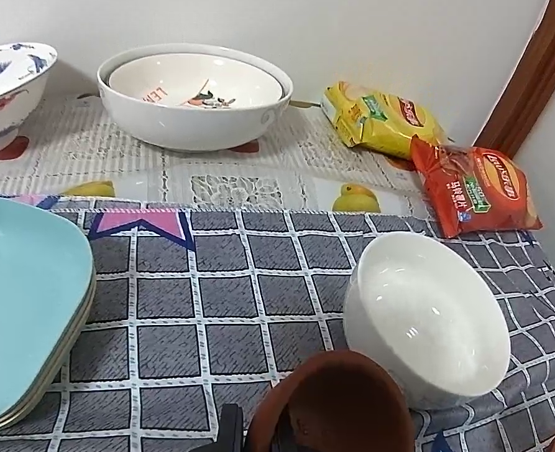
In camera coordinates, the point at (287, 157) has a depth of 0.406 m.
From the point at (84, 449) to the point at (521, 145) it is 0.761 m.
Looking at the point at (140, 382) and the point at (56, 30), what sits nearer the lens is the point at (140, 382).
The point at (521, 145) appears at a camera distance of 0.600 m.
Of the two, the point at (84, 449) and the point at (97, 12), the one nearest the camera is the point at (84, 449).
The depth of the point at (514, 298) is 0.335 m.
